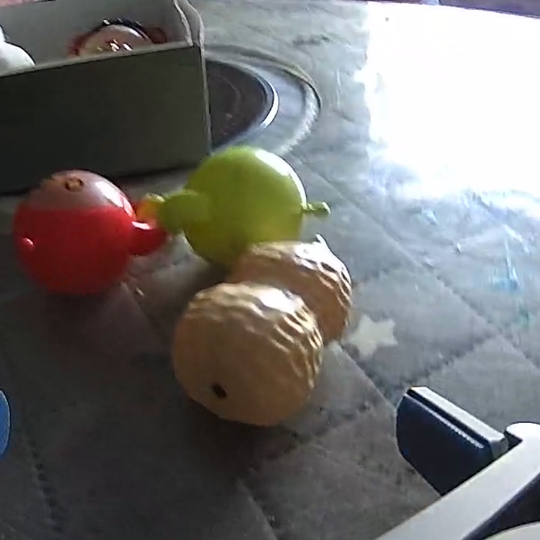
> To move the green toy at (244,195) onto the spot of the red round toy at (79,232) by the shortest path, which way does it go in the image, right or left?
left
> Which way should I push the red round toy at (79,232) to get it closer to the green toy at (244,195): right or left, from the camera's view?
right
